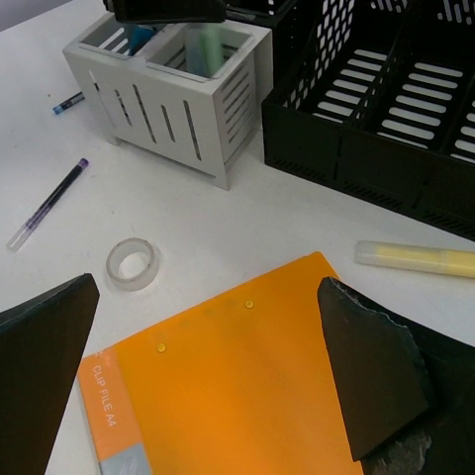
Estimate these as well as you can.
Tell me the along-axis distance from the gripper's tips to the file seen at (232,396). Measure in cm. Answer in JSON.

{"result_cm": 2.0}

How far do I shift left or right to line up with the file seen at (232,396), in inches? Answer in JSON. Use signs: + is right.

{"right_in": 0.5}

